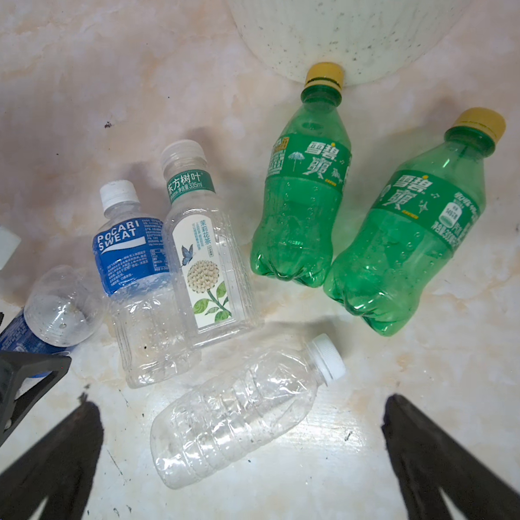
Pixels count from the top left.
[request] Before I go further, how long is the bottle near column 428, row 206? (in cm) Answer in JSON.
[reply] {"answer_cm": 15.9}
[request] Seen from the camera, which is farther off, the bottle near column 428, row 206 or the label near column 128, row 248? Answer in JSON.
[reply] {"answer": "label"}
